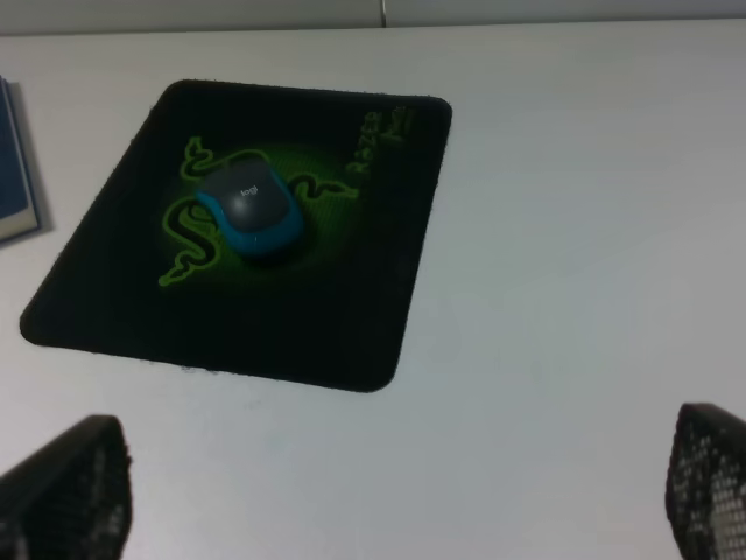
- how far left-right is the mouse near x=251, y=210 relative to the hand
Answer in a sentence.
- The left/right displacement of the mouse near x=251, y=210 relative to the tool tip is 0.07 m to the left.
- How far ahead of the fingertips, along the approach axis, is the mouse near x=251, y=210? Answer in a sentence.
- Along where the gripper points, the separation between its tips and the mouse near x=251, y=210 is 0.35 m.
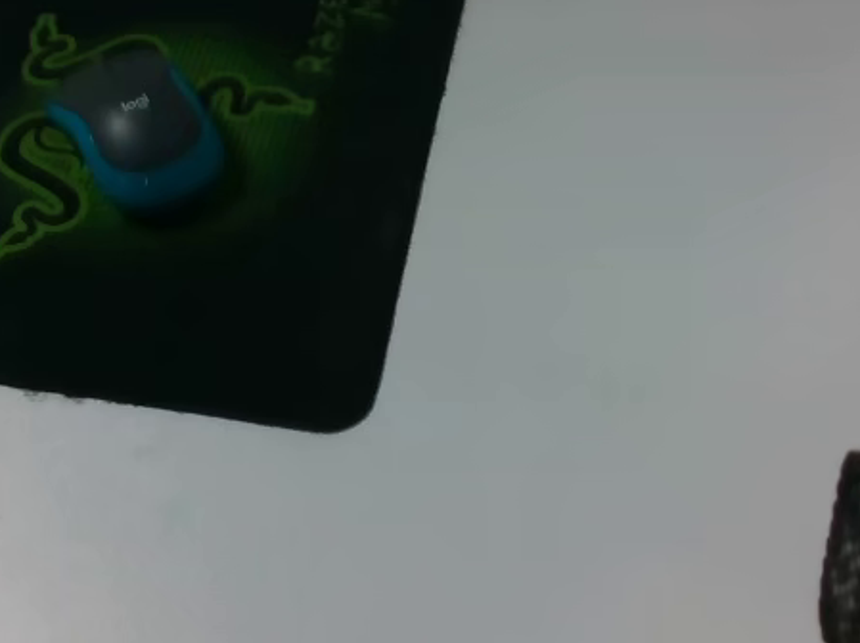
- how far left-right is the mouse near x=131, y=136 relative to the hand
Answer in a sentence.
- The left/right displacement of the mouse near x=131, y=136 relative to the tool tip is 0.08 m to the left.
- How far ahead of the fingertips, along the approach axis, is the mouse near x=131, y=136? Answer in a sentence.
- Along where the gripper points, the separation between its tips and the mouse near x=131, y=136 is 0.35 m.
